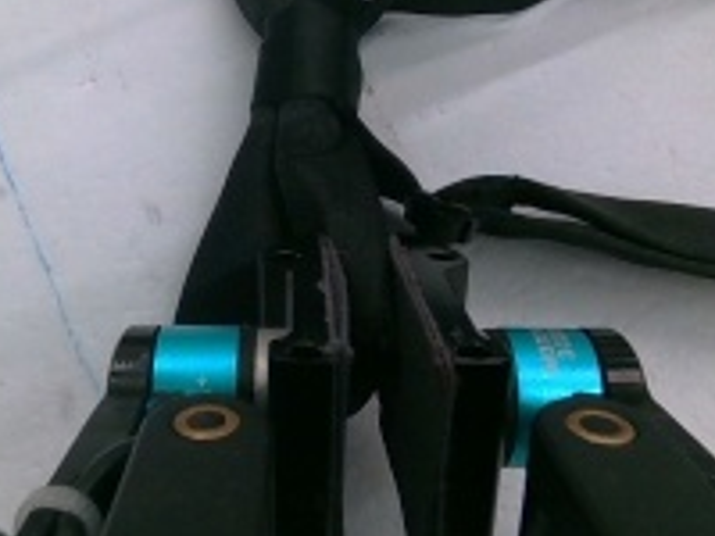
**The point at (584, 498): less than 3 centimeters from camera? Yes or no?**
No

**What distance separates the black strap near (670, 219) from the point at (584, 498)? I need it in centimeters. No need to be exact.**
Roughly 7 centimeters

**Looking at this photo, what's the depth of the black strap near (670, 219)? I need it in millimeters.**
Roughly 119 millimeters

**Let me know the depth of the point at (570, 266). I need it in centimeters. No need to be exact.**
Roughly 12 centimeters

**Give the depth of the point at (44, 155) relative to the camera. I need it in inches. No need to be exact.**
Roughly 5 inches

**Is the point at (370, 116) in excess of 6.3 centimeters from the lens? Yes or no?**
Yes

